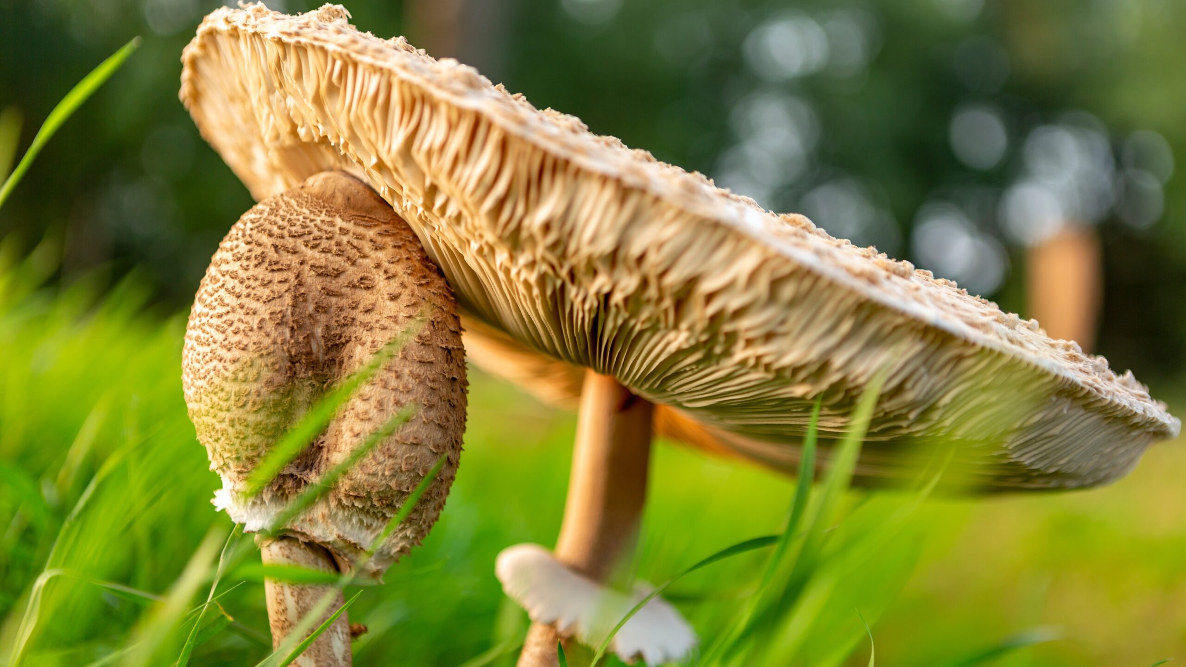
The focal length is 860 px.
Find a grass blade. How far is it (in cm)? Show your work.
Pixel: (780, 549)
Opposite edges: (712, 663), (821, 399)
Apparent span = √((821 - 712)² + (663 - 399)²) = 286 px
Real span ≈ 5.3 cm
Distance from the camera = focal length · real span / apparent span = 860 · 5.3 / 286 = 15.9 cm
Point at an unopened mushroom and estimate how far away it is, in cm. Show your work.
Pixel: (304, 350)
Opposite edges: (318, 176), (336, 663)
Apparent span = √((336 - 318)² + (663 - 176)²) = 487 px
Real span ≈ 9.8 cm
Distance from the camera = focal length · real span / apparent span = 860 · 9.8 / 487 = 17.3 cm
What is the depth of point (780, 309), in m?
0.141
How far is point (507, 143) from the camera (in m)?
0.136
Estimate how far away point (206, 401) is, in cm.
17.1
